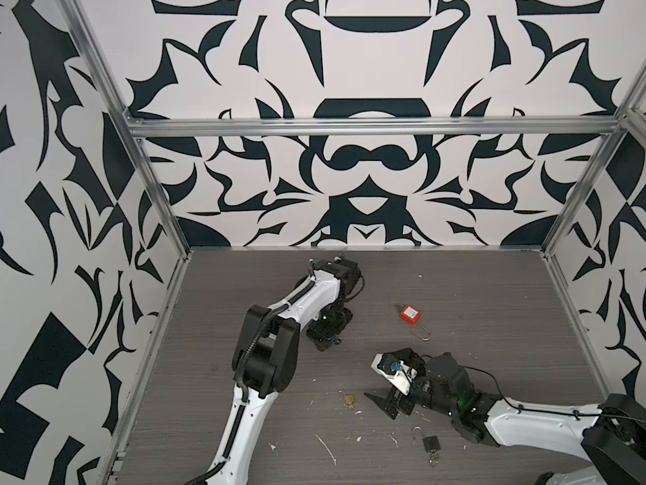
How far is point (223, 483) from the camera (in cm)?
64.7
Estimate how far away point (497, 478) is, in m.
0.818
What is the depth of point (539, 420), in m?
0.555
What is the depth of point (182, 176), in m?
1.086
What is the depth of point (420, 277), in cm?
117.9
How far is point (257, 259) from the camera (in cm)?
124.1
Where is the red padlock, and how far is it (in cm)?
(409, 313), 106.4 cm
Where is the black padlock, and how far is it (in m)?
(432, 445), 0.851 m
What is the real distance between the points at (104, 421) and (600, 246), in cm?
132.4
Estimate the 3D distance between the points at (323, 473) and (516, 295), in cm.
73.0
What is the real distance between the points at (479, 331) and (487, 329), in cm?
2.7
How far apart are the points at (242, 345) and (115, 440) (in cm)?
52.7
